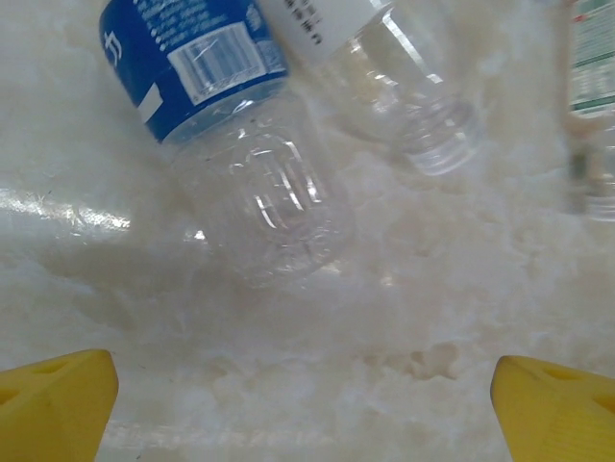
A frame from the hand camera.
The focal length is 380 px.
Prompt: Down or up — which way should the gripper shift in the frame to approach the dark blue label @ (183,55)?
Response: Up

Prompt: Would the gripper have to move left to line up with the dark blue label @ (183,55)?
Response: Yes

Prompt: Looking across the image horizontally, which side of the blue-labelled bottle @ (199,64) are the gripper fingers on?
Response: Right

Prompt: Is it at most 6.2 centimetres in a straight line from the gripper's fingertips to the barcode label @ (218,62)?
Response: No

